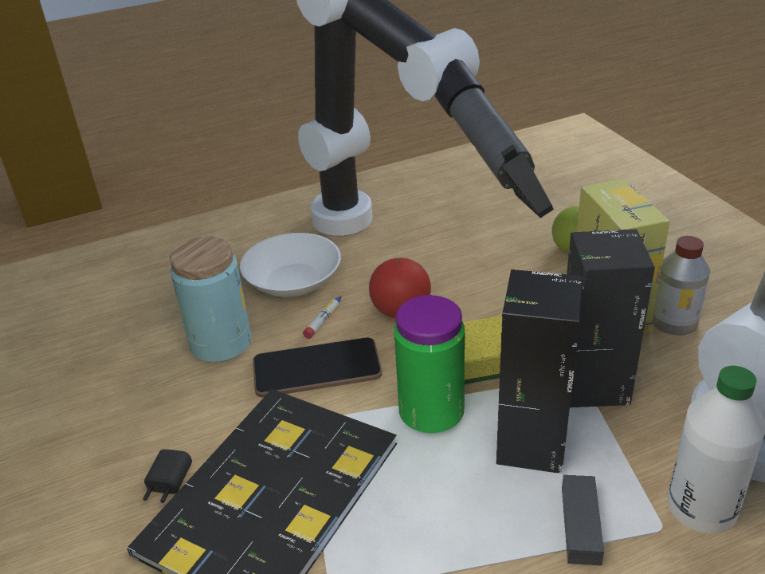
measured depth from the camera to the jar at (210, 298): 95 cm
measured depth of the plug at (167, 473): 85 cm
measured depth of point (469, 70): 101 cm
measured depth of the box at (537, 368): 77 cm
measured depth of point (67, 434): 93 cm
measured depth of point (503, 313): 74 cm
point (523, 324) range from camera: 74 cm
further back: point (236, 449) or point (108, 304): Point (108, 304)
